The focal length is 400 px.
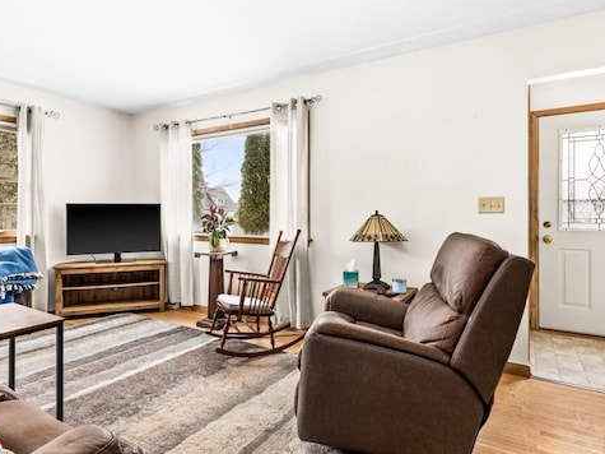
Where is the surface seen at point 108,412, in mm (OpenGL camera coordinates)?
(-1086, -1035, -2207)

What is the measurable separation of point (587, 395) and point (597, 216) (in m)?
1.76

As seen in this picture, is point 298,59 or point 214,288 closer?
point 298,59

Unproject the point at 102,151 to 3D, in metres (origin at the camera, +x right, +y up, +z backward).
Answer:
(-2.45, 0.93, -4.74)

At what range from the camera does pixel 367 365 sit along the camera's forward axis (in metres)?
1.72

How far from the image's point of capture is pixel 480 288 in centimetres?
171

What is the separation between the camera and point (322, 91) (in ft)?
12.0

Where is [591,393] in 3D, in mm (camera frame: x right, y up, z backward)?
(1787, -1027, -2548)

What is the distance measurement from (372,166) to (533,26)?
148 centimetres

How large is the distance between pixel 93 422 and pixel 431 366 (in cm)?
176

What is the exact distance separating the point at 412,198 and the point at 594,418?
70.3 inches

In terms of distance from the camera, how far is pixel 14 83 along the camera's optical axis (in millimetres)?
3835

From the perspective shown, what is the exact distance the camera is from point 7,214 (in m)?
3.92

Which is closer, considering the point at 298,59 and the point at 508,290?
the point at 508,290

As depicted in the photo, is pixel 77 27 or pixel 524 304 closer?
pixel 524 304

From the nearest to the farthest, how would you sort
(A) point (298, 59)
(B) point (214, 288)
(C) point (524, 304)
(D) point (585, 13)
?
(C) point (524, 304) < (D) point (585, 13) < (A) point (298, 59) < (B) point (214, 288)

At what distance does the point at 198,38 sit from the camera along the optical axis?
2.95m

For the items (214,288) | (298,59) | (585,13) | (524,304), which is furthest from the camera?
(214,288)

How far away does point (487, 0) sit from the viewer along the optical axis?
97.7 inches

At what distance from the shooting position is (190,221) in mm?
4523

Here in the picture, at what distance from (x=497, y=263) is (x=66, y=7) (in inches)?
115

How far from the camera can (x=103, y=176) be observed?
4.76m

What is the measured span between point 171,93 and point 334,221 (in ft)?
7.57
